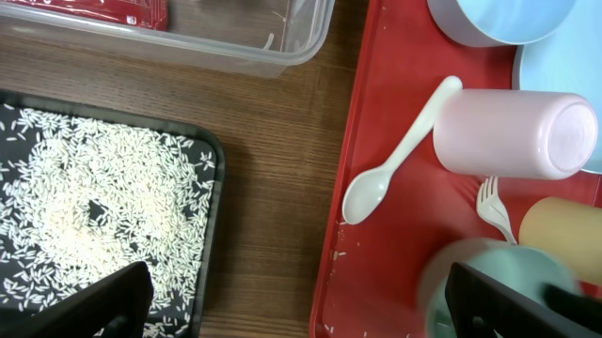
### closer to camera: the surface at x=364, y=242 or the surface at x=499, y=123?
the surface at x=499, y=123

### Distance from camera: which is greater, the surface at x=70, y=50 or the surface at x=432, y=21?
the surface at x=432, y=21

### How far away does the surface at x=102, y=75 sit from the point where this was shot?
about 8.9 inches

### From where this photo was taken, how far away is the surface at x=96, y=74?
about 8.9 inches

### How far do you reckon the surface at x=432, y=21 is from the surface at x=96, y=74?
about 11.0 inches

### What's the depth of the surface at x=164, y=198 in this frame?
about 9.4 inches

### How far is the surface at x=70, y=50 from the surface at x=102, y=75?
about 1.1 inches

